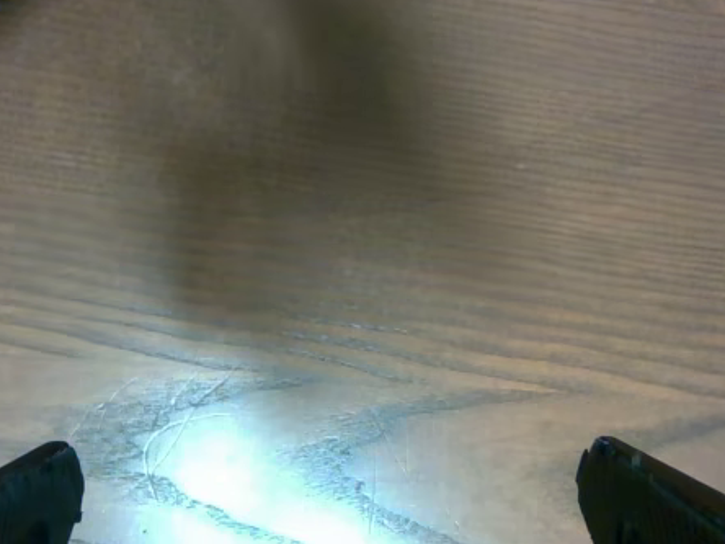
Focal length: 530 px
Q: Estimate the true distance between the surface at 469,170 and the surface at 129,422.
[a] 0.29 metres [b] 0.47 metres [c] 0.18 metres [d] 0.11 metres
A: [c] 0.18 metres
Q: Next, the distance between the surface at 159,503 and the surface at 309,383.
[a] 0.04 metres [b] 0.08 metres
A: [b] 0.08 metres
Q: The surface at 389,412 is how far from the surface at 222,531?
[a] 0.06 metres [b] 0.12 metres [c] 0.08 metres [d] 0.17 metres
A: [c] 0.08 metres
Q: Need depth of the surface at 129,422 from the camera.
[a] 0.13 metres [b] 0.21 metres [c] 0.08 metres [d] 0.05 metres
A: [b] 0.21 metres
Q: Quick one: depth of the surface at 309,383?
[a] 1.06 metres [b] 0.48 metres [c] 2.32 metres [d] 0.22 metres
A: [d] 0.22 metres
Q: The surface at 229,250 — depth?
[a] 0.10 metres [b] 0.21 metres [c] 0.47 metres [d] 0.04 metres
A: [b] 0.21 metres
